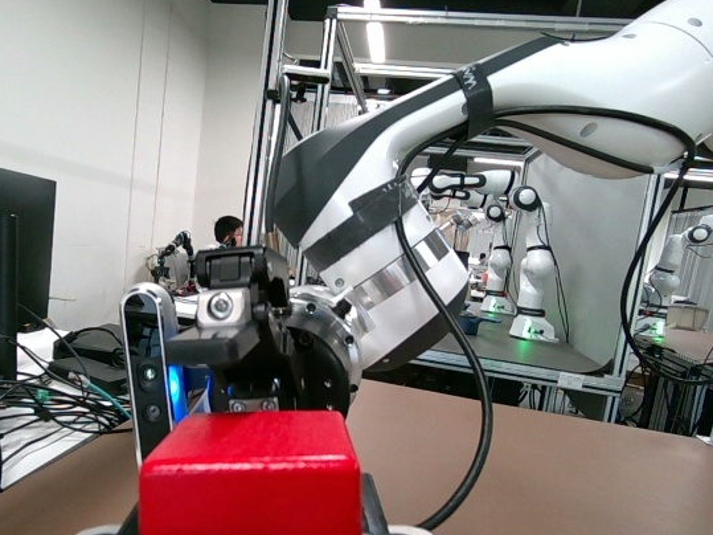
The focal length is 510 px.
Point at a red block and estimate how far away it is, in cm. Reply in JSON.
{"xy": [250, 495], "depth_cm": 11.2}
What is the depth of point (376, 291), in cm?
40.4
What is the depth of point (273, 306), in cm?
25.6
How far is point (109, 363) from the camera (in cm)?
113.1
